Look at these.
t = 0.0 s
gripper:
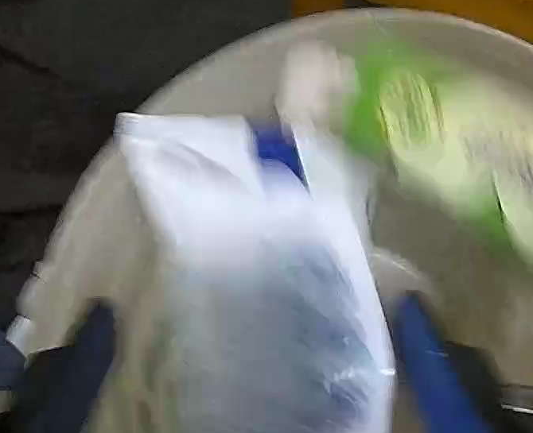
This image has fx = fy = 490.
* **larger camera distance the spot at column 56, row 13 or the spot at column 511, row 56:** the spot at column 56, row 13
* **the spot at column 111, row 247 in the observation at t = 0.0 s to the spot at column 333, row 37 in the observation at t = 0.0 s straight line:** 10 centimeters
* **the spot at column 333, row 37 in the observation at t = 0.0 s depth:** 16 centimeters
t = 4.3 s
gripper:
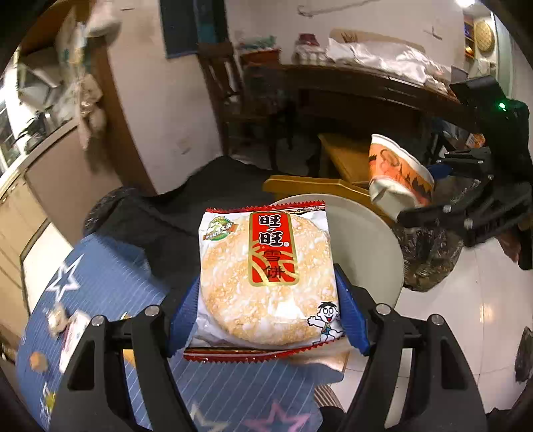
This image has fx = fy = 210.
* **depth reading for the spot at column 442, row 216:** 11 centimeters
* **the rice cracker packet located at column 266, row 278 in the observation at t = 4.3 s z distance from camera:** 10 centimeters
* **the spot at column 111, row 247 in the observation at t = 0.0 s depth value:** 14 centimeters
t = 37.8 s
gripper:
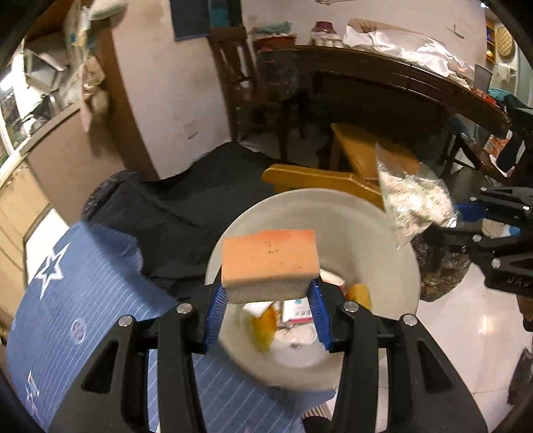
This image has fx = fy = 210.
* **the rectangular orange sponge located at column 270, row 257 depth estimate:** 10 centimeters
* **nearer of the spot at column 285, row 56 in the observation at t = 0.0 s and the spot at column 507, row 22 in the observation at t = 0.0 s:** the spot at column 285, row 56 in the observation at t = 0.0 s
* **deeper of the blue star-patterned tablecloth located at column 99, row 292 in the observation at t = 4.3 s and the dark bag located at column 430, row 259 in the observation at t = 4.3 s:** the dark bag
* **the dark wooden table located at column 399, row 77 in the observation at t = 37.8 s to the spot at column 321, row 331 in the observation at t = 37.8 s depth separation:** 26 centimeters
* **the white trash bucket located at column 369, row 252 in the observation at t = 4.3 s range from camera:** 32 centimeters
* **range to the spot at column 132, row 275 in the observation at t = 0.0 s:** 15 centimeters
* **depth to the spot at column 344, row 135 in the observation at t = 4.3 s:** 73 centimeters
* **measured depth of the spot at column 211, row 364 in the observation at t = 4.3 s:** 19 centimeters
